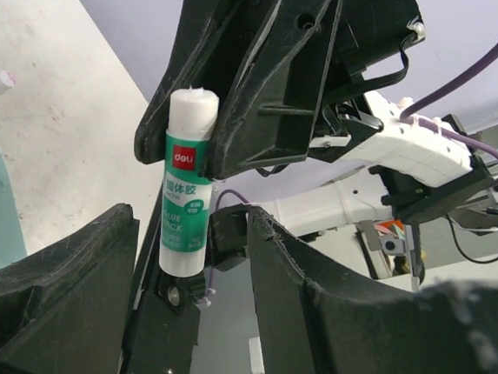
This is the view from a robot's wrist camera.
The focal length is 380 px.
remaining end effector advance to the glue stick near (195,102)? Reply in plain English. Depth-wise, along the approach, the glue stick lies in front of the fingers by 0.7 inches.
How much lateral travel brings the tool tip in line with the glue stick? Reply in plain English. The side-to-side move that centers the gripper on the glue stick is 0.1 inches right.
